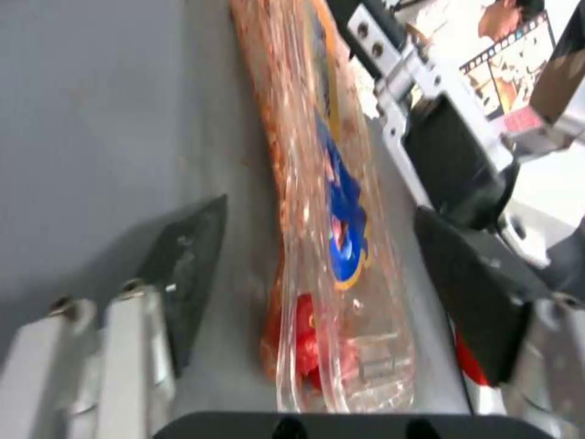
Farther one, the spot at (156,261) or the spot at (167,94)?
The spot at (167,94).

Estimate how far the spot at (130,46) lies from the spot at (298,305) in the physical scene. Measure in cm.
10 centimeters.

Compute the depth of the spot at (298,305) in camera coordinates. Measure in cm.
11 centimeters.

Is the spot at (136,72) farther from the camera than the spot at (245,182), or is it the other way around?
The spot at (245,182).

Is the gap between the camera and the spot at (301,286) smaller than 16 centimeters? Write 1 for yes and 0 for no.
1

